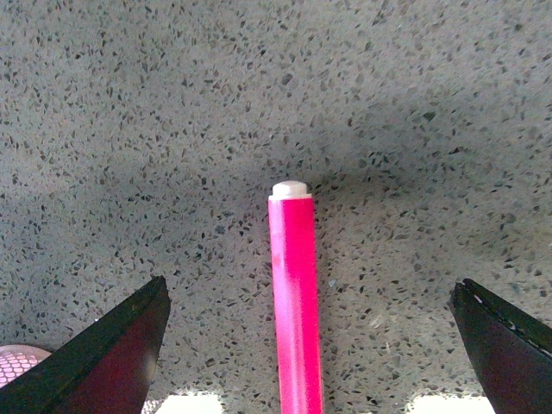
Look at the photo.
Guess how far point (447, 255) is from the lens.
I'd say 11.9 centimeters.

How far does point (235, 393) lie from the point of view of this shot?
I'd say 13.6 centimeters.

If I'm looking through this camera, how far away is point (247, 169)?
Looks like 12.9 centimeters.

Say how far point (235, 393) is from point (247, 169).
I get 8.9 centimeters.

